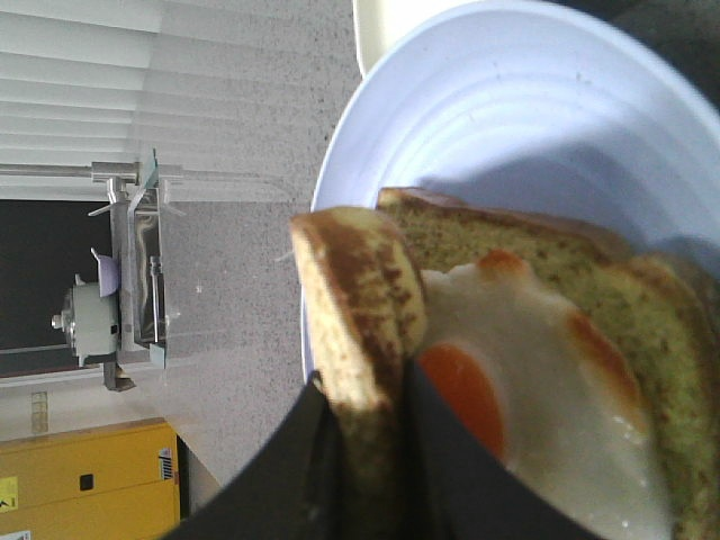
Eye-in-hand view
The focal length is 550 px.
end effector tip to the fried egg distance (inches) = 1.7
